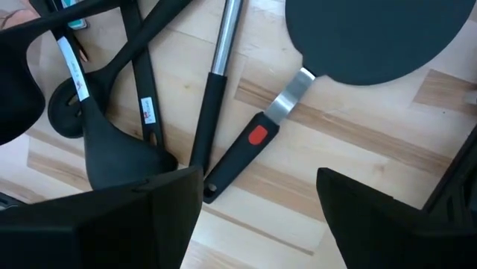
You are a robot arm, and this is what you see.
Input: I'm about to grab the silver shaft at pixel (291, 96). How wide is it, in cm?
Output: About 1.7 cm.
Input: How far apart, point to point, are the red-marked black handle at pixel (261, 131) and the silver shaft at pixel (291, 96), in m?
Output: Best guess: 0.043 m.
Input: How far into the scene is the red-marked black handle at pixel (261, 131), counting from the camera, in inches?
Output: 8.8 in or so.
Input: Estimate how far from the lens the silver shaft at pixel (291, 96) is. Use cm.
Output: 22.4 cm from the camera.
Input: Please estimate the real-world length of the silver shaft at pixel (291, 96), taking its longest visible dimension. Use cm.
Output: Best guess, 5.8 cm.
